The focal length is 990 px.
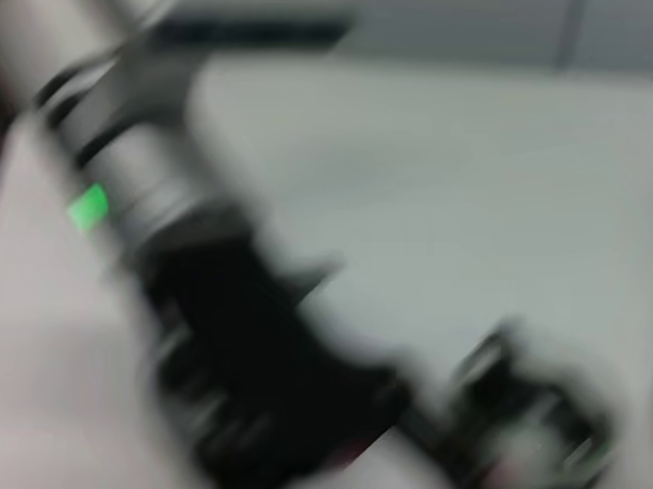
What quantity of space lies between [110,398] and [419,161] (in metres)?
0.241

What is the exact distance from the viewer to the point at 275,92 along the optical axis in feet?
2.156

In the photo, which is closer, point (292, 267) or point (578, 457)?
point (578, 457)

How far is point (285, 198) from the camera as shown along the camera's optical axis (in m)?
0.584

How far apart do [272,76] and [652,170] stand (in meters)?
0.258

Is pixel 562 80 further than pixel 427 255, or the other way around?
pixel 562 80

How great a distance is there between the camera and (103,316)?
516 millimetres

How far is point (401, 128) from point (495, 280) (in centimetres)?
14.0

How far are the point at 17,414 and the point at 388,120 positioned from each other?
0.294 metres

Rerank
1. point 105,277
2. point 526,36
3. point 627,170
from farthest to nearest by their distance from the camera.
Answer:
point 526,36
point 627,170
point 105,277

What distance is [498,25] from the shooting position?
803 mm

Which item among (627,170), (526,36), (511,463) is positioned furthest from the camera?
(526,36)

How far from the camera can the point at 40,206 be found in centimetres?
57.1

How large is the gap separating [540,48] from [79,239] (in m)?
0.439

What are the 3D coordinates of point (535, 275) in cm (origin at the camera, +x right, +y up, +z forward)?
(11.6, -1.8, 54.6)

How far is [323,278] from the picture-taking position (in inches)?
21.19

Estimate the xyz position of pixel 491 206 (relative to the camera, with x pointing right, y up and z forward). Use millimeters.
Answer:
(99, 22, 586)

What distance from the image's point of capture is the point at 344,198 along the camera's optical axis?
586mm

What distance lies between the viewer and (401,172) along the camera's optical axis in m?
0.605

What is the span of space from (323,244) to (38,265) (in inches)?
5.91

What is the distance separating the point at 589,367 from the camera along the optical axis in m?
0.501

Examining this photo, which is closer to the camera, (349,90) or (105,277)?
(105,277)

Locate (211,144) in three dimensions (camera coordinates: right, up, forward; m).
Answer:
(-0.070, 0.061, 0.615)
